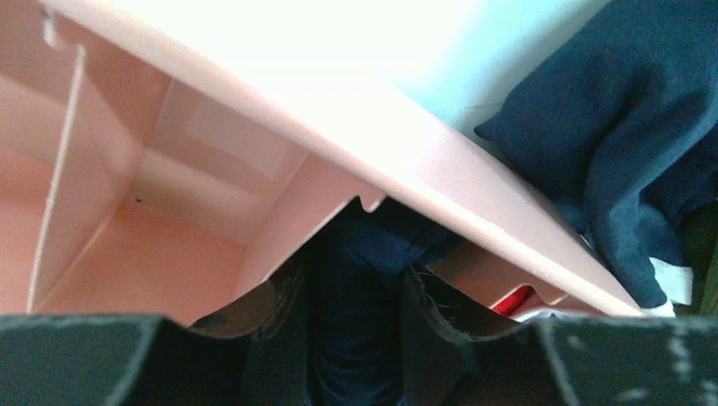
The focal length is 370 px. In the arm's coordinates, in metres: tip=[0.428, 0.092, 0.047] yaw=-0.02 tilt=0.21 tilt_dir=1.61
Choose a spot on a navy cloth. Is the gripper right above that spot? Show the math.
Navy cloth: at (602, 128)
Spot straight below the gripper: (357, 250)
Error right in the picture ≈ 0.081 m
Error up in the picture ≈ 0.053 m
Picture right, in the arm's axes = (cos(yaw), sin(yaw)) = (cos(-0.02), sin(-0.02)) = (1.000, -0.020)
Picture up, in the arm's axes = (-sin(yaw), cos(yaw)) = (0.020, 1.000)
Move = error right * picture right + error up * picture up = 0.081 * (1.000, -0.020) + 0.053 * (0.020, 1.000) = (0.082, 0.051) m
Target = tip + move = (0.428, 0.092) + (0.082, 0.051) = (0.510, 0.143) m
Length of the move = sqrt(0.082^2 + 0.051^2) = 0.097 m
Lined up (within 0.02 m)? 0.097 >= 0.02, so no
